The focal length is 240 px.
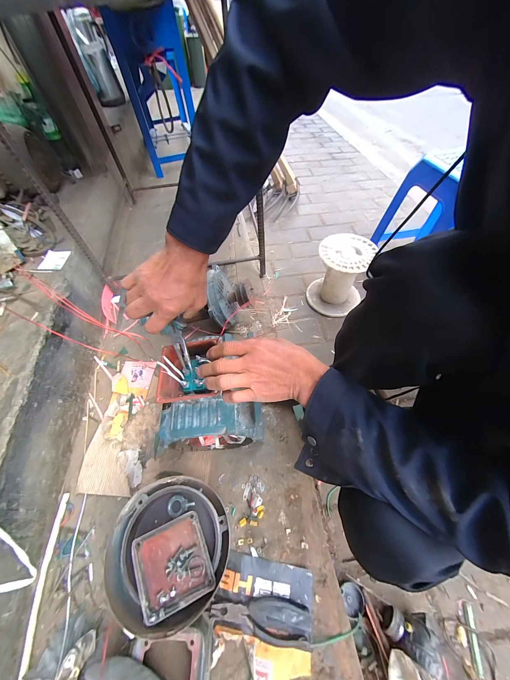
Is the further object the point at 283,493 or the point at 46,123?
the point at 46,123

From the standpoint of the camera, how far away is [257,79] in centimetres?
21.0

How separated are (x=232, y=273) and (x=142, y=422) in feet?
1.644

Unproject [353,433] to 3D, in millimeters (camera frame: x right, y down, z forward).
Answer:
(108, 102, 261)

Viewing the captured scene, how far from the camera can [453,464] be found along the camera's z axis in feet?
0.717

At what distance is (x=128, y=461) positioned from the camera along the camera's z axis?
0.522m

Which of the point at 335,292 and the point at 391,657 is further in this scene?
the point at 335,292

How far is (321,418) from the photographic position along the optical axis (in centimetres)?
28.9

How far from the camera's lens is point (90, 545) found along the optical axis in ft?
1.487

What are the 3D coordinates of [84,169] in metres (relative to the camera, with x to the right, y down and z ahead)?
(-0.710, -0.707, 0.995)

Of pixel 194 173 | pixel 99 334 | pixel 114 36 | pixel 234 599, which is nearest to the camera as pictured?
pixel 194 173

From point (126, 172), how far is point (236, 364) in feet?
5.270

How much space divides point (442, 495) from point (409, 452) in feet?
0.128

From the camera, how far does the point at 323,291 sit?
97.8cm

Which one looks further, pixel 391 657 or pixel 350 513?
pixel 391 657

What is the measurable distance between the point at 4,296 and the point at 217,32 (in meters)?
1.396

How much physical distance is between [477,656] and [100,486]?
0.852 metres

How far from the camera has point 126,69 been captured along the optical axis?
135.6 cm

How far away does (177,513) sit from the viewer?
43.1cm

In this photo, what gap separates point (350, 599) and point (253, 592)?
0.267 metres

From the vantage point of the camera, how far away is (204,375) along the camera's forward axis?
353 millimetres

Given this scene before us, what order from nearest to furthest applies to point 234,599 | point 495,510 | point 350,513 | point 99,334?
point 495,510 < point 350,513 < point 234,599 < point 99,334

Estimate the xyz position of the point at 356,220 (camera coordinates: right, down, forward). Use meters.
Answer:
(0.588, -0.692, 1.400)
